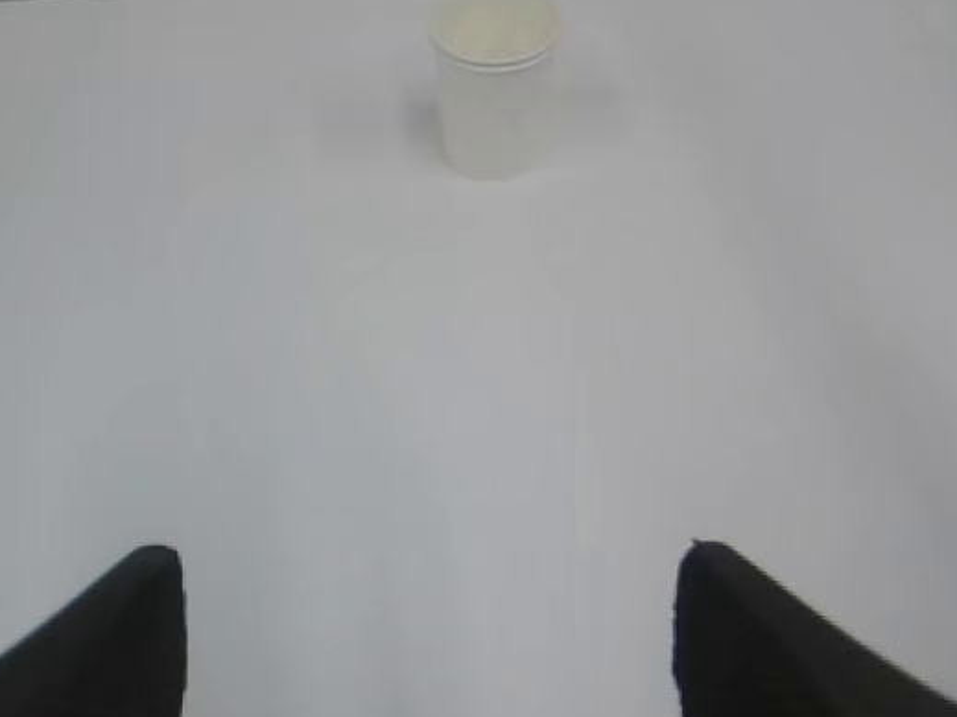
- the paper cup left-right relation to gripper: right
- hand-cam up/down offset from the gripper axis to the paper cup: 72mm up
- viewer distance to the paper cup: 489mm
